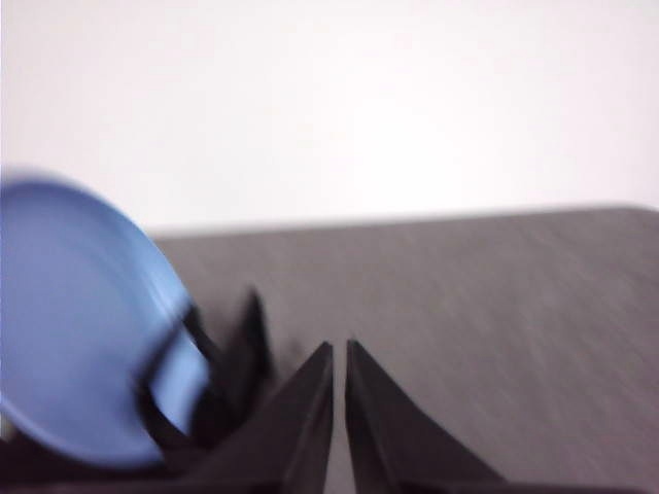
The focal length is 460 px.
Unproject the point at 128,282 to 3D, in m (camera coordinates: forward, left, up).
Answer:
(0.382, 0.171, -0.030)

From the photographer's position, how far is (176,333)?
13.98 inches

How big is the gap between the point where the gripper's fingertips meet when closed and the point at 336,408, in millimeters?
242

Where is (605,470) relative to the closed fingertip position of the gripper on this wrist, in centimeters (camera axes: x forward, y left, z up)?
(16.0, -16.2, -10.8)

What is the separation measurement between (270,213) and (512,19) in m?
0.433

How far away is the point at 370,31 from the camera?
2.019 feet

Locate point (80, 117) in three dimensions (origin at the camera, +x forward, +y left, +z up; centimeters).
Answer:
(66.0, 36.3, 18.1)

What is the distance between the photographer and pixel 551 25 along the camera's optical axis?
61.5cm

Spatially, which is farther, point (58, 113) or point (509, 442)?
point (58, 113)

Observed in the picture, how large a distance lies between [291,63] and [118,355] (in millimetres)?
449

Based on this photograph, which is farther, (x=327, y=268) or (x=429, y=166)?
(x=429, y=166)

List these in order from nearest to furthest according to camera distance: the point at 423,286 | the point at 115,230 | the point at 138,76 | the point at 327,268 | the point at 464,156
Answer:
the point at 115,230
the point at 423,286
the point at 327,268
the point at 138,76
the point at 464,156

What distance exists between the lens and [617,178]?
70.5 cm

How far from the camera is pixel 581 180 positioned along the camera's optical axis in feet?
2.326

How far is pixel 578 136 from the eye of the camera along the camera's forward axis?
2.238 feet

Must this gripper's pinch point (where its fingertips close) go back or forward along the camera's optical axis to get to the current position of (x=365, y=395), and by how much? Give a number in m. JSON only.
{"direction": "back", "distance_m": 0.032}

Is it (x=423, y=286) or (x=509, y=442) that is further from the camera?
(x=423, y=286)

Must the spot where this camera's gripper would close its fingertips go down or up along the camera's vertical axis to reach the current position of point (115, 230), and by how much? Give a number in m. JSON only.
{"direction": "up", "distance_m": 0.042}

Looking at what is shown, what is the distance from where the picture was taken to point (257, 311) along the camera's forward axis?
0.381 meters

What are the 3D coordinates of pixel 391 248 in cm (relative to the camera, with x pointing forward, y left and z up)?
(61.9, -7.2, -0.4)

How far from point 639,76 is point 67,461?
78.4 centimetres

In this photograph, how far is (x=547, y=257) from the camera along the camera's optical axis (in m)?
0.568

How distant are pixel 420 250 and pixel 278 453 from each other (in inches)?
21.55

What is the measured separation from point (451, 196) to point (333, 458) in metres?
0.508

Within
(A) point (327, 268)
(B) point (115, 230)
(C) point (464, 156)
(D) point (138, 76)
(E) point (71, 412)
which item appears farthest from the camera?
(C) point (464, 156)

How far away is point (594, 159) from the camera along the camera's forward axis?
69.4 centimetres

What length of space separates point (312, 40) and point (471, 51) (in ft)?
0.704
